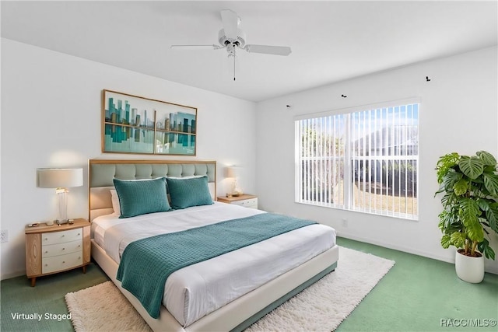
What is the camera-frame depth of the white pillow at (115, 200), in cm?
320.2
